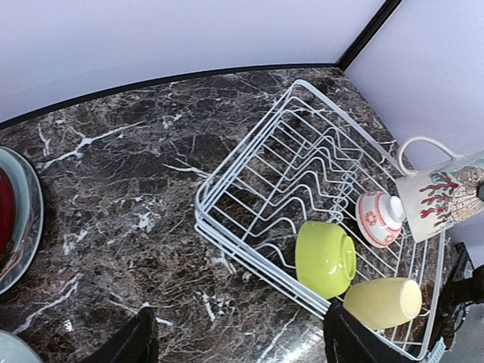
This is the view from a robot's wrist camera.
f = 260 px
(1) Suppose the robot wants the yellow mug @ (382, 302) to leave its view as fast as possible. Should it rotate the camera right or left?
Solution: left
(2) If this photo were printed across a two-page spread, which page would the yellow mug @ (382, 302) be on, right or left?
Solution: right
